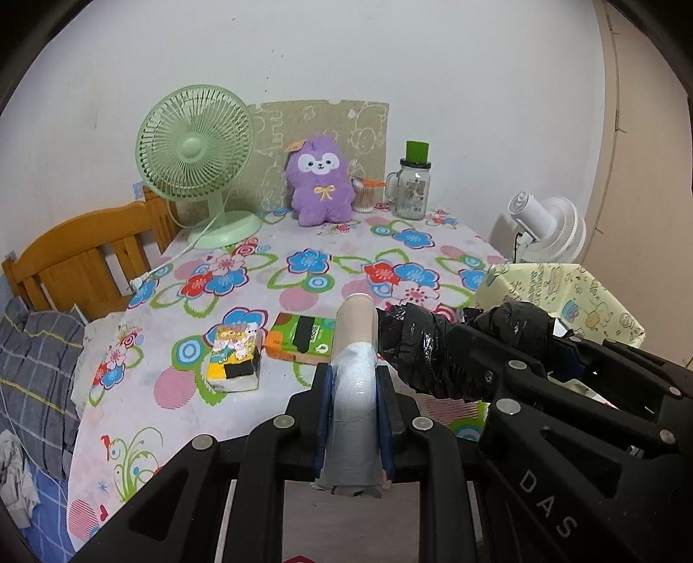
Query: From this vantage point, how far off is the green desk fan seen at (195, 152), in centimetres?
Result: Around 33.0 centimetres.
Query: What is the distance between the camera and the spot at pixel (131, 368), in centimetres?
Result: It's roughly 24.6 centimetres from the lens.
Query: How far from the flowered tablecloth seen at (303, 269) is the green desk fan seen at (195, 152), in centimetres?
Result: Somewhere around 27.7 centimetres.
Query: Is the spot at pixel (207, 339) nearer to the camera than the purple plush toy seen at (321, 182), or the other way round?
Result: The spot at pixel (207, 339) is closer to the camera.
